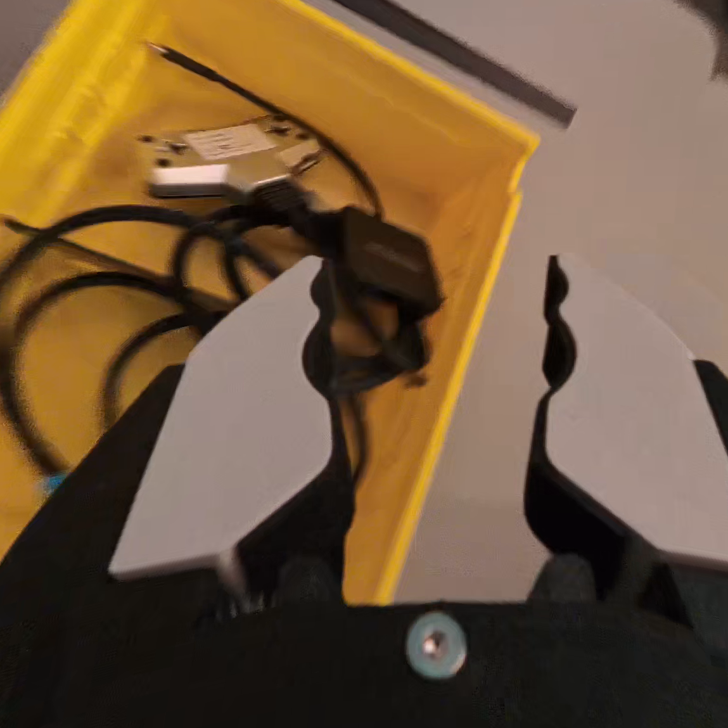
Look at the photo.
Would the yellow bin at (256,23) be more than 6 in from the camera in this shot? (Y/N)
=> Y
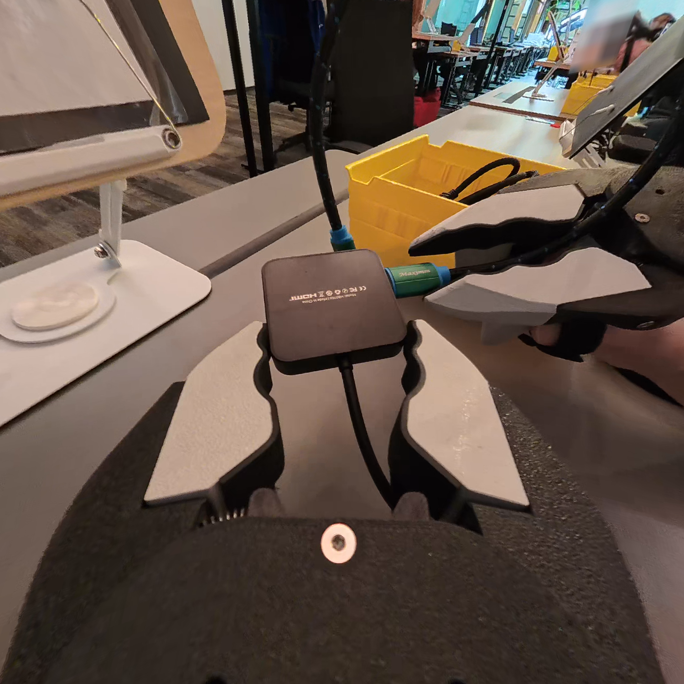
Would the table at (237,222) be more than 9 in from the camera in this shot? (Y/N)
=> Y
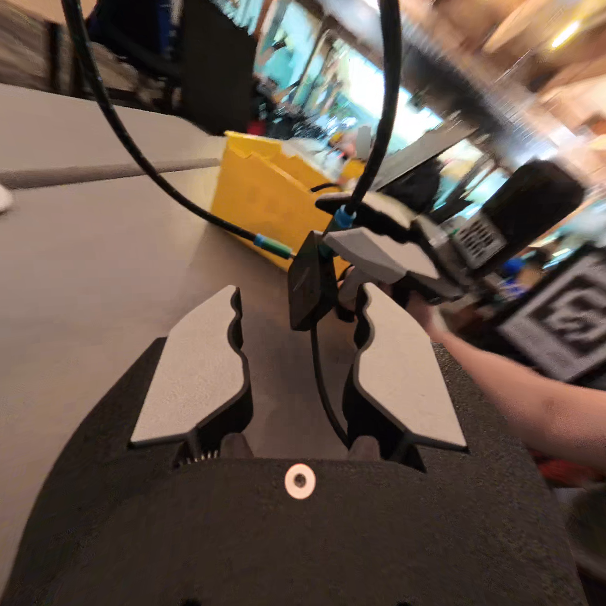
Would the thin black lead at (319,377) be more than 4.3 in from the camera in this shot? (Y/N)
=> Y
